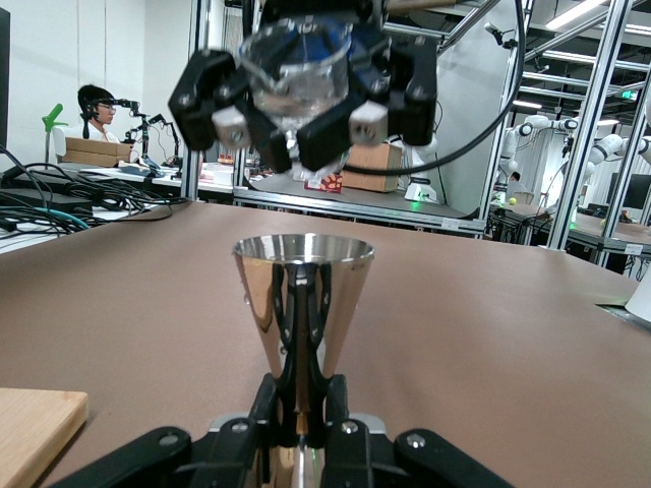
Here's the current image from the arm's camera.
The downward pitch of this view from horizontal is 12 degrees.
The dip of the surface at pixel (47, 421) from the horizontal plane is 1 degree.
